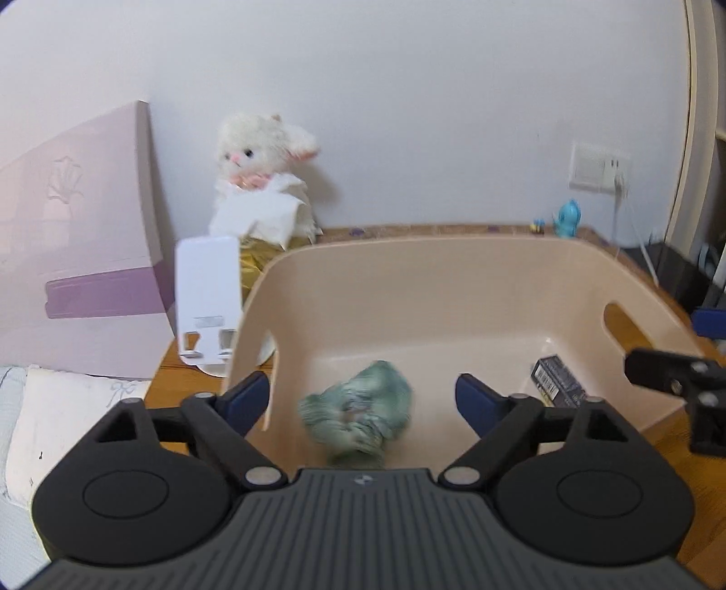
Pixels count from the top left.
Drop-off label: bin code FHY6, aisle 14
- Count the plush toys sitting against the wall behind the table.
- One
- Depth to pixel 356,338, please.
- 32.2 cm.
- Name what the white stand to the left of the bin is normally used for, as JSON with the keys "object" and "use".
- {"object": "white stand", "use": "holding up a phone or tablet"}
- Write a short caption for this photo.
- Gripper over a nearly empty bin
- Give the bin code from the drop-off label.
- FHY6
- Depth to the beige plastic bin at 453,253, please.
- 29.1 cm.
